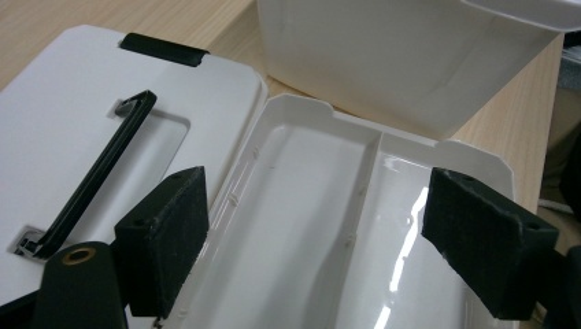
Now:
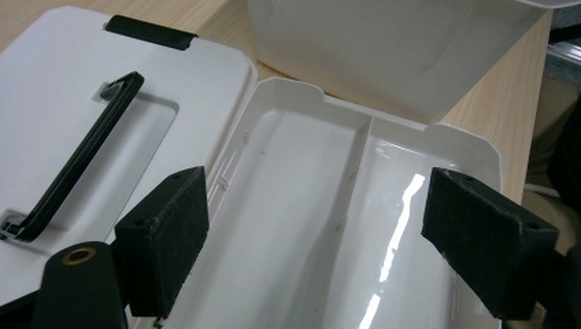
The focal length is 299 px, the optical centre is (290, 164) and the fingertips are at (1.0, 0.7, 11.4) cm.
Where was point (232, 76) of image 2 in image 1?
[242, 92]
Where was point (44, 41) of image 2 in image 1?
[62, 60]
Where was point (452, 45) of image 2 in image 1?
[464, 65]
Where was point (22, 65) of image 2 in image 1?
[41, 83]
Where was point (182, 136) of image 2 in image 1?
[194, 152]
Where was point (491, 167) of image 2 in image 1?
[503, 184]
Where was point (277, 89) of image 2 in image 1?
[287, 106]
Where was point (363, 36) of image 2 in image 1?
[374, 54]
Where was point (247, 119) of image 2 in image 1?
[257, 135]
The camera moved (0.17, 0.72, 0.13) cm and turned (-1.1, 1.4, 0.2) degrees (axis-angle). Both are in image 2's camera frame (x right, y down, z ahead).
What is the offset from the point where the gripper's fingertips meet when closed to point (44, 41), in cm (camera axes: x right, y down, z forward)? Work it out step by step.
Same point in image 1: (62, 60)
Lens distortion: small
Without the rotation = (62, 60) rotated by (1.1, -1.4, -0.2) degrees = (48, 52)
Disparity in y = 52 − 41 = 11 px
Pixels from centre = 52 − 164 = -112 px
Depth = (focal length × move down − pixels from centre × move ahead) / disparity = (299 × 0.72 − (-112) × 0.13) / 11 = (215.28 − (-14.56)) / 11 = 229.84 / 11 = 20.9 cm
Right of the camera ≈ -17.4 cm
Down from the camera ≈ -8.7 cm
Offset = (right, down, depth) − fingertips = (-17.4, -8.7, 20.9) − (1.0, 0.7, 11.4) = (-18.4, -9.4, 9.5) cm
Between the fingers? no
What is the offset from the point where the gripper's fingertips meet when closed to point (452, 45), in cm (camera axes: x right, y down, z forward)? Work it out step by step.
Same point in image 1: (464, 65)
Lens distortion: small
Without the rotation = (464, 65) rotated by (1.1, -1.4, -0.2) degrees = (455, 59)
Disparity in y = 59 − 45 = 14 px
Pixels from centre = 59 − 164 = -105 px
Depth = (focal length × move down − pixels from centre × move ahead) / disparity = (299 × 0.72 − (-105) × 0.13) / 14 = (215.28 − (-13.65)) / 14 = 228.93 / 14 = 16.4 cm
Right of the camera = (x − centre x) × depth / focal length = (452 − 290) × 16.4 / 299 = 8.9 cm
Down from the camera = (y − centre y) × depth / focal length = (45 − 164) × 16.4 / 299 = -6.5 cm
Offset = (right, down, depth) − fingertips = (8.9, -6.5, 16.4) − (1.0, 0.7, 11.4) = (7.9, -7.2, 5.0) cm
Between the fingers? no
